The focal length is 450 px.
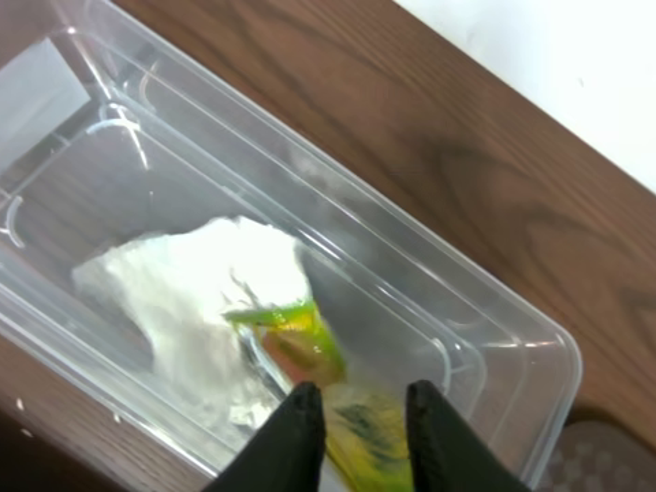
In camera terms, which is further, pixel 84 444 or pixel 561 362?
pixel 561 362

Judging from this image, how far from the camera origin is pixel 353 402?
0.258 metres

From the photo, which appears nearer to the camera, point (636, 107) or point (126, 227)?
point (126, 227)

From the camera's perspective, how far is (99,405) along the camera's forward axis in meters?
0.260

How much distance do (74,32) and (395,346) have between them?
0.841ft

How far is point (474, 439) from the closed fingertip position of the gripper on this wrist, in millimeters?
35

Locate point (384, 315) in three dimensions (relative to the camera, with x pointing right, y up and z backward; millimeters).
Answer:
(39, -46, -297)

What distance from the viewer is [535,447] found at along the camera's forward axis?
28.2 cm

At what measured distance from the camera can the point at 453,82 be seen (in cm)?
36.1

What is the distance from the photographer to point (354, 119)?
33.6cm

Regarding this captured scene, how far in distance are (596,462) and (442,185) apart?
0.223 metres

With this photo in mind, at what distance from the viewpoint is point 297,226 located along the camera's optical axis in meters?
0.306

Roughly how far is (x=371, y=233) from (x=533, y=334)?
0.139 metres

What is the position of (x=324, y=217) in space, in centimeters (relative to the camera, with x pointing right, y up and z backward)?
(-0.2, 2.0, -31.1)

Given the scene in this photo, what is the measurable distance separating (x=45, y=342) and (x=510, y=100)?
14.84 inches

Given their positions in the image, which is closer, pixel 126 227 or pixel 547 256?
pixel 126 227

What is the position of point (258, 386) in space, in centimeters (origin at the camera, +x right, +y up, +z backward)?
(-3.6, -7.3, -23.4)

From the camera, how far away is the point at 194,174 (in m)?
0.305

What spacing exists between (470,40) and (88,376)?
1.218 ft

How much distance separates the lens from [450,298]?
30.7cm

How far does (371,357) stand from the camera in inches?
11.31

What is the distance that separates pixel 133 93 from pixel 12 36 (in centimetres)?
8.9

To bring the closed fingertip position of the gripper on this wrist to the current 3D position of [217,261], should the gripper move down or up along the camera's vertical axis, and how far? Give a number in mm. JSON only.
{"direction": "up", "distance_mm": 25}

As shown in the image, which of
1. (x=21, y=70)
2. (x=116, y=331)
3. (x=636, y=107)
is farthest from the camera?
(x=636, y=107)

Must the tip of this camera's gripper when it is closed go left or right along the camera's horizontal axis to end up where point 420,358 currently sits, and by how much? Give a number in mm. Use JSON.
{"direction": "right", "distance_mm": 56}

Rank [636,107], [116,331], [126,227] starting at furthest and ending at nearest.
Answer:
[636,107]
[126,227]
[116,331]

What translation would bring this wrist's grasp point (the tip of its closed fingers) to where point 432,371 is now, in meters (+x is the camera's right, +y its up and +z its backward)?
(0.064, -0.049, -0.195)
